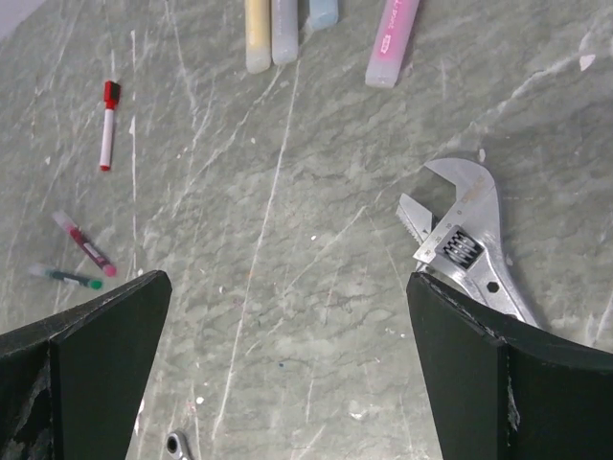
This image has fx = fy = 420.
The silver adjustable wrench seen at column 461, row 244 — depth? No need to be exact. Somewhere near 25 centimetres.
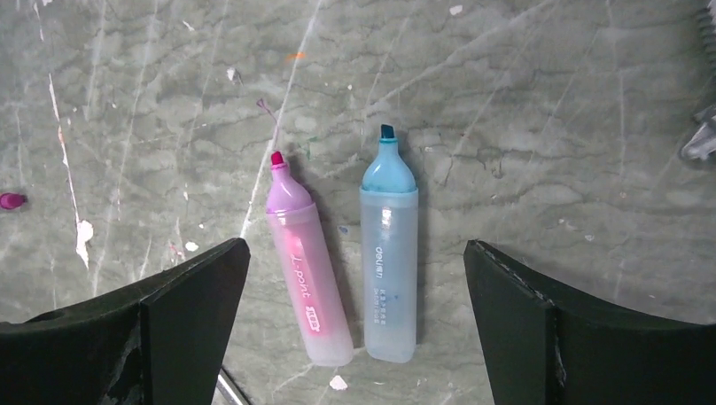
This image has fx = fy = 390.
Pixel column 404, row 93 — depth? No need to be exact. Somewhere near 15 centimetres.
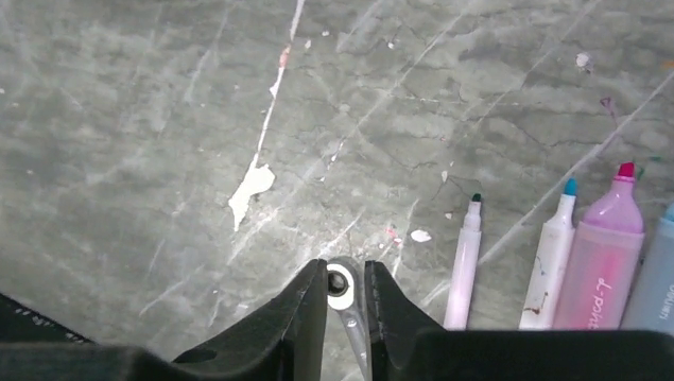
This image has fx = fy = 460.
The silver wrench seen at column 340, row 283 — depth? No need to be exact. Somewhere near 22 centimetres.
